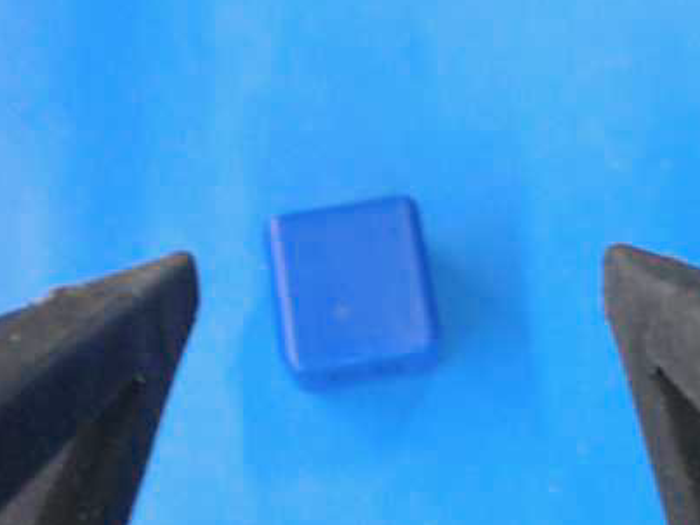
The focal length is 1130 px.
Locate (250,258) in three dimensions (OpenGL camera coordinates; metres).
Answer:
(-0.028, 0.001, -0.324)

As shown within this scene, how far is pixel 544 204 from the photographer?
32.2 cm

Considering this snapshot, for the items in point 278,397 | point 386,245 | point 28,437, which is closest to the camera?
point 28,437

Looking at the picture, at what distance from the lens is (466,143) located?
32.8 centimetres

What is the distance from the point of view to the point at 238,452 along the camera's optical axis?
0.31 m

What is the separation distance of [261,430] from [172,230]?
0.208ft

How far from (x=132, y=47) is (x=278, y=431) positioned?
12.5 centimetres

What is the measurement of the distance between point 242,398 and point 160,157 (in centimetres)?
7.6

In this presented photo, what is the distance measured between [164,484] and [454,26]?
0.16 meters

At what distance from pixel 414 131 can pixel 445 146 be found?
0.034 ft

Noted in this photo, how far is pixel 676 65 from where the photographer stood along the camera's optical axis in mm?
331

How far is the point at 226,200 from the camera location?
329 millimetres

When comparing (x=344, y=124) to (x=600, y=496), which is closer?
(x=600, y=496)

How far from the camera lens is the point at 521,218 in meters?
0.32

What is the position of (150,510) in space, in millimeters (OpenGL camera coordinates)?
(-53, -66, -306)

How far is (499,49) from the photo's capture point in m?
0.34

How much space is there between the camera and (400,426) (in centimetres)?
30.9

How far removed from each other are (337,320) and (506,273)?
0.06m

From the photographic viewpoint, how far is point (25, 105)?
0.34 metres

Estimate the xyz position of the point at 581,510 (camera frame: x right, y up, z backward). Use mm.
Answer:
(61, -66, -300)

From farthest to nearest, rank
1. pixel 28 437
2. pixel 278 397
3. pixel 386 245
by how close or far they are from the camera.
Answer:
pixel 278 397 > pixel 386 245 > pixel 28 437

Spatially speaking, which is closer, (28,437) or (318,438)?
(28,437)

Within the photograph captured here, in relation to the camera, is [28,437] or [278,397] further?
[278,397]
